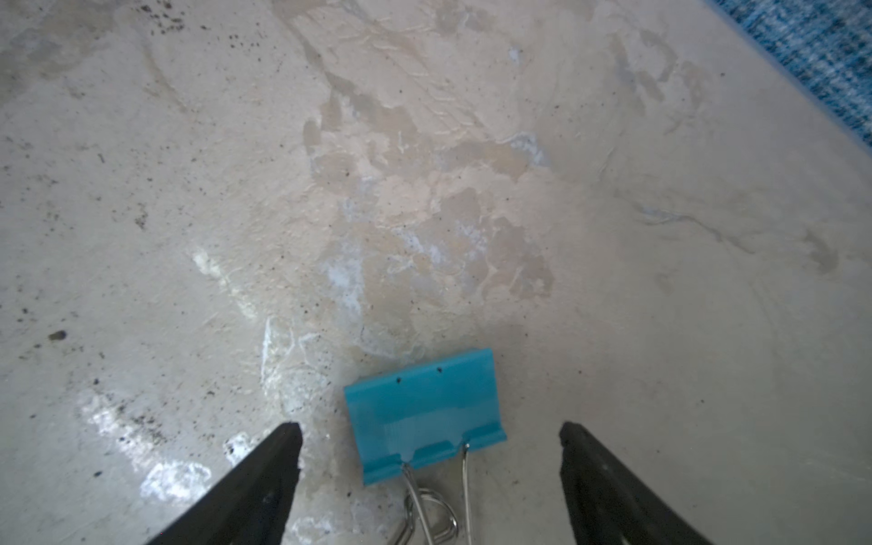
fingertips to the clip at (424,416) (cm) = 1.0
